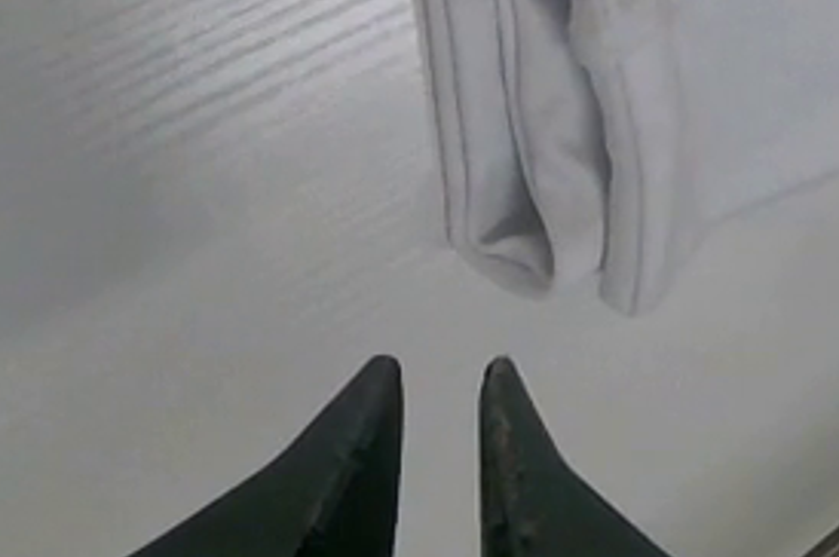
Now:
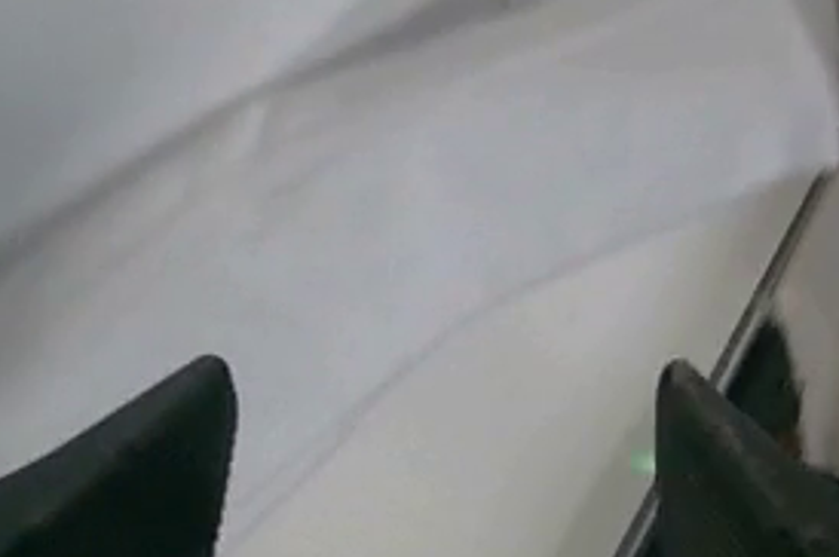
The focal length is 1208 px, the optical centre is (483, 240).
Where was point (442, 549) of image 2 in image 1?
out of view
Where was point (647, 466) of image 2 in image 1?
out of view
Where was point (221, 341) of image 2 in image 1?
out of view
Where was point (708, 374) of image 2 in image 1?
out of view
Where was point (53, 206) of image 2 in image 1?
out of view
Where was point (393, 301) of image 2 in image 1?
out of view
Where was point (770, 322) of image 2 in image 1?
out of view
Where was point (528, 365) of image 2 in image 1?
out of view
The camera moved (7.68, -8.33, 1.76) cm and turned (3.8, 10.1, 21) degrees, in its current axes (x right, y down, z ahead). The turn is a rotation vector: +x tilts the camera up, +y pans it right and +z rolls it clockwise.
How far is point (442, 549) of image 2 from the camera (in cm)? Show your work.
Match in image 1: out of view, so can't triangulate
Estimated depth: about 41.6 cm
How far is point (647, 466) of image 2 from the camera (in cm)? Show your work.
Match in image 1: out of view, so can't triangulate
Estimated depth: about 54.1 cm
